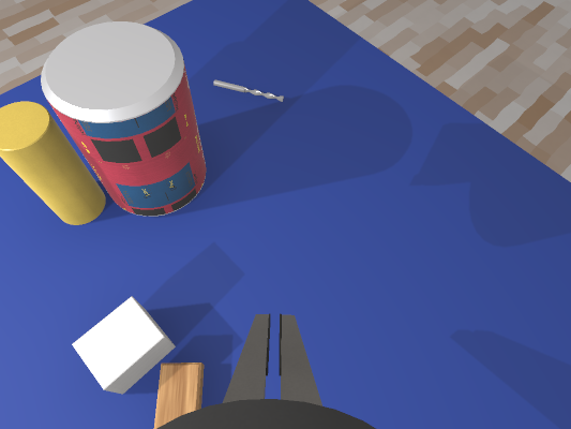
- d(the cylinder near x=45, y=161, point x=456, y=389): 274 millimetres
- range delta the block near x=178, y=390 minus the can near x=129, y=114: 30 millimetres
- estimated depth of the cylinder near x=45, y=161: 219 millimetres
